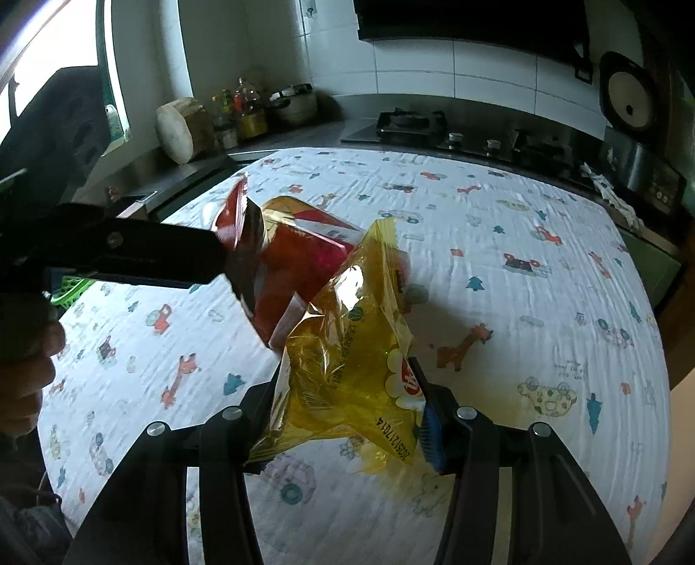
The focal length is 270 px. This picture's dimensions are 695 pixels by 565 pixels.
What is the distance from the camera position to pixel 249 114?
0.84 meters

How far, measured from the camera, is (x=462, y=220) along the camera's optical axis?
290 mm

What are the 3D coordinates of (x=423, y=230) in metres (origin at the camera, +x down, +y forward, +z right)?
(-0.072, 0.280, 0.084)

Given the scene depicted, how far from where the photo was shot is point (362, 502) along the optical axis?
11.3 cm

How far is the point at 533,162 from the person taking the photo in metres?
0.54

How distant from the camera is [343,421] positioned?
0.276ft

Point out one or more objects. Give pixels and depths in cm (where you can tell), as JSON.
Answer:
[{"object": "crinkled yellow see-through bag", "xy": [348, 339]}, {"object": "gas hob", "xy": [408, 126], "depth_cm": 70.4}, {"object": "printed tablecloth", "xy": [543, 304], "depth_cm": 18.9}, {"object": "round wooden block", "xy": [178, 131], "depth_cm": 74.7}, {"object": "green basket", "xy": [70, 291]}]

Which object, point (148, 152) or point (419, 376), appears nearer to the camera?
point (419, 376)

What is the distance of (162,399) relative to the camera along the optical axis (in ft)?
0.54

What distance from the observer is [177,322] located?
224mm

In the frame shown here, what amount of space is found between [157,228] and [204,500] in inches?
3.00

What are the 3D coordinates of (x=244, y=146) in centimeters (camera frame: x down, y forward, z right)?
(-57.5, 85.6, -39.0)

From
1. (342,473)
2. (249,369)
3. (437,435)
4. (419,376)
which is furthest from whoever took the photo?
(249,369)

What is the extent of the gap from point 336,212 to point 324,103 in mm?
1042

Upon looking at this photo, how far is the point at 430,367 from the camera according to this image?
168mm

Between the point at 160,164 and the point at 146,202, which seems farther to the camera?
the point at 160,164

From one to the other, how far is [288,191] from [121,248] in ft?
1.25
